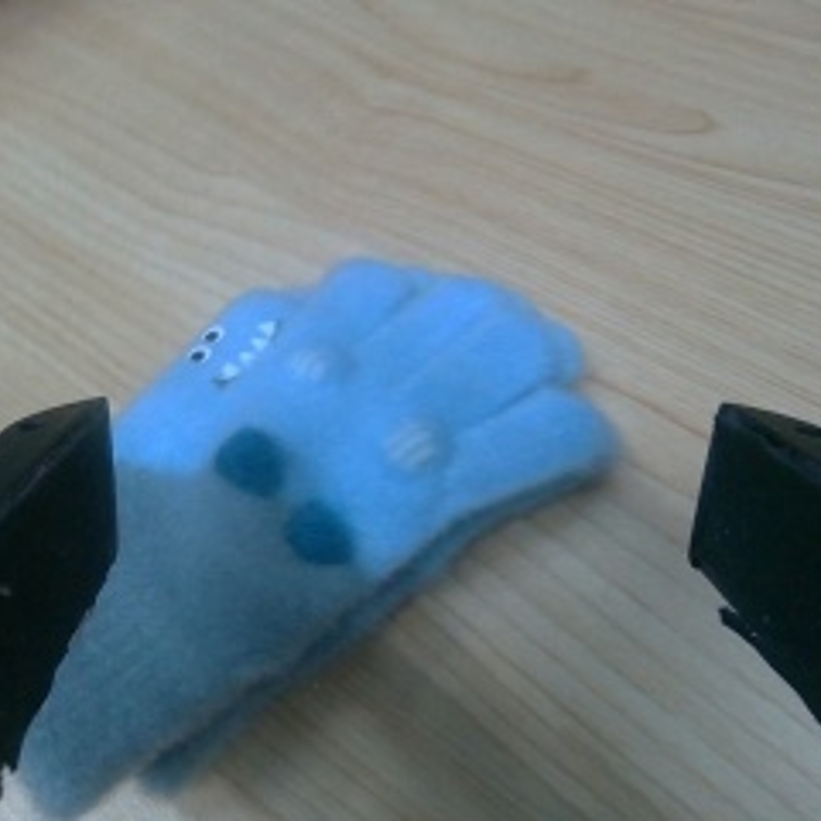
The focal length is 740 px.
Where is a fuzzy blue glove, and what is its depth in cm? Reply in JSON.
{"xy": [364, 419], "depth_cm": 15.9}
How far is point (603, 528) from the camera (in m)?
0.155
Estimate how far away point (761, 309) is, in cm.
17.8
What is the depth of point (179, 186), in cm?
22.5
